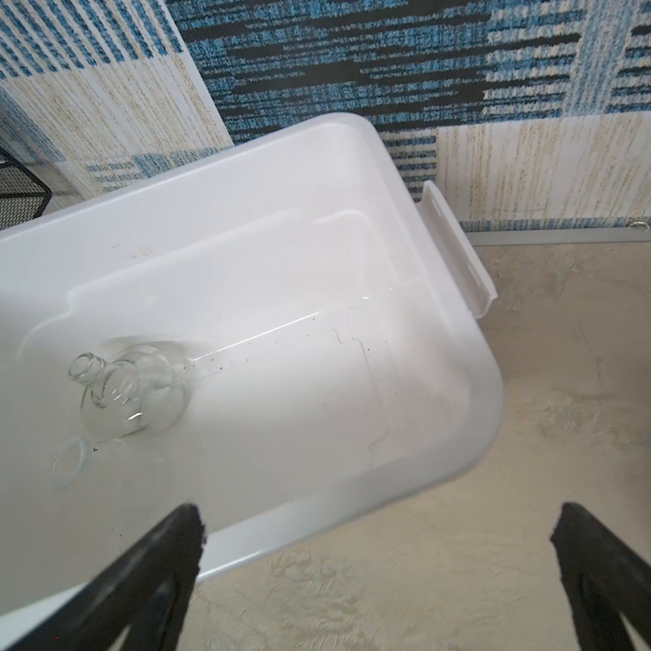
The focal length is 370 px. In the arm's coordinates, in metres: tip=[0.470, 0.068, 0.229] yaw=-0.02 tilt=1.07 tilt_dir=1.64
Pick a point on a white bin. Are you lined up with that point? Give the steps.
White bin: at (267, 256)
Spot straight below the gripper: (423, 567)
Gap right in the picture ≈ -0.112 m
Gap up in the picture ≈ 0.211 m
Picture right, in the arm's axes = (cos(yaw), sin(yaw)) = (cos(-0.02), sin(-0.02)) = (1.000, -0.020)
Picture up, in the arm's axes = (-sin(yaw), cos(yaw)) = (0.020, 1.000)
Move = gap right × picture right + gap up × picture up = -0.112 × (1.000, -0.020) + 0.211 × (0.020, 1.000) = (-0.108, 0.213) m
Target = tip + move = (0.470, 0.068) + (-0.108, 0.213) = (0.362, 0.281) m
Distance to move = √((-0.108)² + 0.213²) = 0.239 m
Lined up (within 0.02 m)? 0.239 ≥ 0.02, so no
